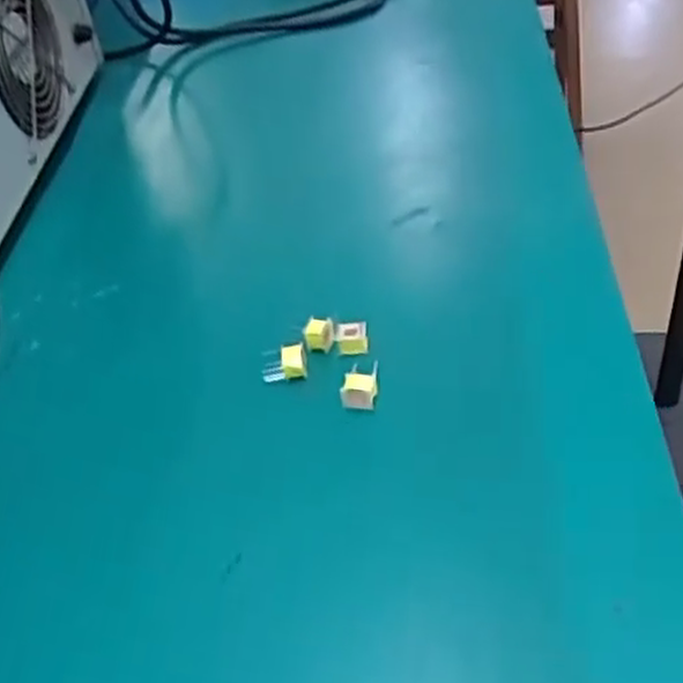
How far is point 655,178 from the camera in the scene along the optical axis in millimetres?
1298

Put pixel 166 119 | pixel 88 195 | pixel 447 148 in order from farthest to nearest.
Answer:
pixel 166 119 > pixel 88 195 > pixel 447 148

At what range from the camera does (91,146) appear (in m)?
0.725

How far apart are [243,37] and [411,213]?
0.342 m

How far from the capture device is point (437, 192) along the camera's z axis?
0.569 meters

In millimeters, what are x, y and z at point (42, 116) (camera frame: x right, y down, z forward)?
(-215, -161, 650)

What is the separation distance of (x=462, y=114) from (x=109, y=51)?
14.09 inches

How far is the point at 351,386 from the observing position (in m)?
0.429

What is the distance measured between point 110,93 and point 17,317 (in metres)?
0.318

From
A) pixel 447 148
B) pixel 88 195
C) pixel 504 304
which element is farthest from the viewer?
pixel 88 195

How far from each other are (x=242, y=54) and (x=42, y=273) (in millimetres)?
330

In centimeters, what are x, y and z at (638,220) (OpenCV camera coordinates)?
(47.2, -19.0, 135.7)

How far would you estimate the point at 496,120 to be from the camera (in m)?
0.629

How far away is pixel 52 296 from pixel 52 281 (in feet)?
0.041

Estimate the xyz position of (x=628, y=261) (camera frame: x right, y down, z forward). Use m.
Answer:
(0.478, -0.131, 1.418)

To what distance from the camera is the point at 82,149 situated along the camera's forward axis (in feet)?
2.349

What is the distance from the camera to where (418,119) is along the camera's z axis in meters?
0.625

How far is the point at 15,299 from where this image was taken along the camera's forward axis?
0.546m

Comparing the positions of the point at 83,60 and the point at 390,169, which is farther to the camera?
the point at 83,60

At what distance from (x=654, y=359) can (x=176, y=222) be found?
3.445 ft

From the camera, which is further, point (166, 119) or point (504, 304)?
point (166, 119)

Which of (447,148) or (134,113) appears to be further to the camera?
(134,113)

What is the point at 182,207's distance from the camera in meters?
0.742
